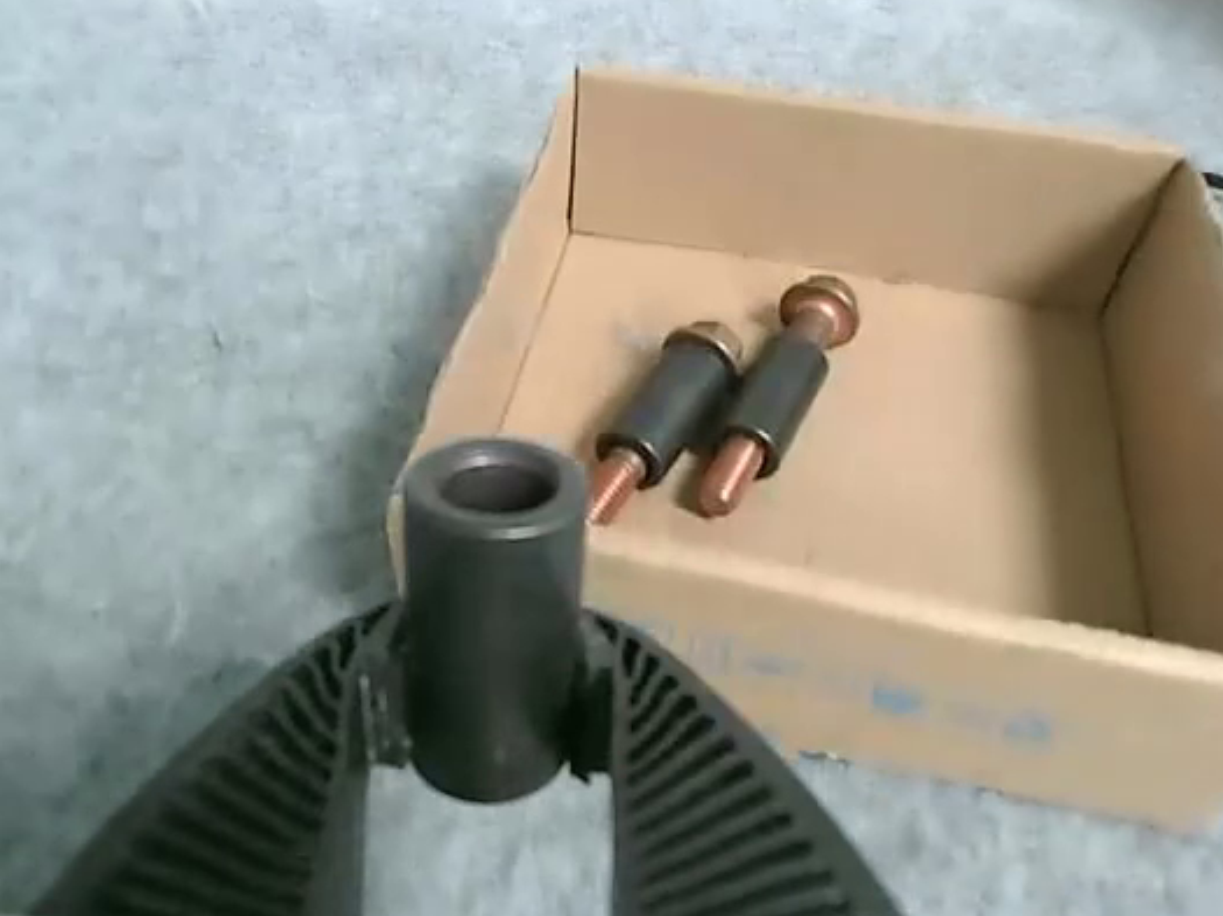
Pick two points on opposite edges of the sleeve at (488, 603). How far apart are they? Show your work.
Physical size ≈ 4.1 cm
Edge pixels: (488, 437), (488, 802)
Size in the image = 802 − 437 = 365 px
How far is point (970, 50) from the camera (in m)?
0.384
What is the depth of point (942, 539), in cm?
23.4
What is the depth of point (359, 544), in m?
0.232
